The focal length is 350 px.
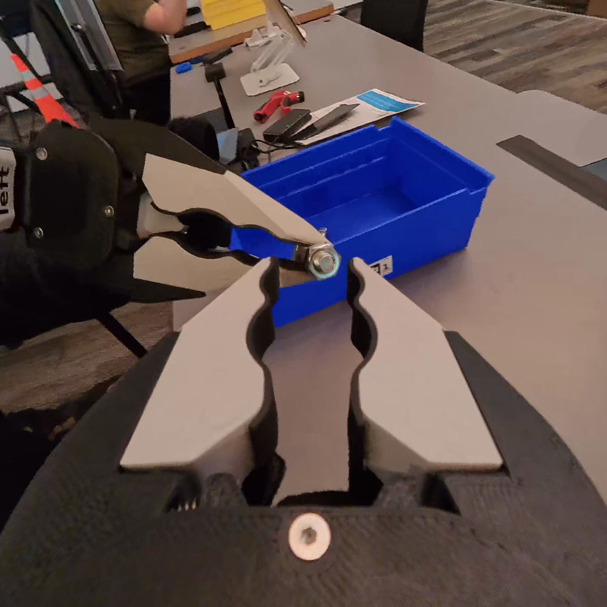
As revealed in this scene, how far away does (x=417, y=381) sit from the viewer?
0.079 m

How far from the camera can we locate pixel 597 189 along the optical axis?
0.457m

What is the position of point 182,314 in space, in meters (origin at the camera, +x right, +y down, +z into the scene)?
(-0.160, 0.013, 0.480)

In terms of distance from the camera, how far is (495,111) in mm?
651

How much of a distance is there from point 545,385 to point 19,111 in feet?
18.676

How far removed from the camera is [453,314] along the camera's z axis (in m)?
0.385

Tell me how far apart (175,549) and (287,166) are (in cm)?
50.0

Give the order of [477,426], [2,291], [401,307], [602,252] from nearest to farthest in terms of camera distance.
[477,426]
[401,307]
[2,291]
[602,252]

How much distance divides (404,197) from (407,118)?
31.1 cm

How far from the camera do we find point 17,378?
1482mm

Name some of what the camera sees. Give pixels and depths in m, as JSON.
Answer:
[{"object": "grey bench", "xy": [529, 329], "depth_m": 0.352}, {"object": "blue bin", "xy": [367, 202], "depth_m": 0.548}]

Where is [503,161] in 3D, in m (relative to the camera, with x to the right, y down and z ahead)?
(0.324, -0.229, 0.543)

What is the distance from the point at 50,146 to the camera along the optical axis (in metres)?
0.176

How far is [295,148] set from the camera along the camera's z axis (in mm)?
756

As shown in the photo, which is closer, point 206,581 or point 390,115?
point 206,581

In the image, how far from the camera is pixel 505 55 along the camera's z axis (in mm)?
2468

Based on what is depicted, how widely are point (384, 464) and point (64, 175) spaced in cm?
19.9

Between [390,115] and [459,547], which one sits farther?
[390,115]
